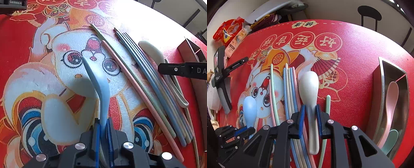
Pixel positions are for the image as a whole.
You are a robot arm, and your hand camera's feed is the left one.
The camera sees the blue spoon at [100, 87] at a depth of 11 centimetres.
The nearer to the camera, of the point at [205, 103] and the point at [196, 53], is the point at [205, 103].
Checking the point at [102, 105] against the point at [147, 29], the farther from the camera turns out to be the point at [147, 29].
The estimated depth of the point at [144, 70] from the camera is 19 centimetres.
The actual distance between the blue spoon at [100, 87] and the point at [205, 103] is close to 23 centimetres.
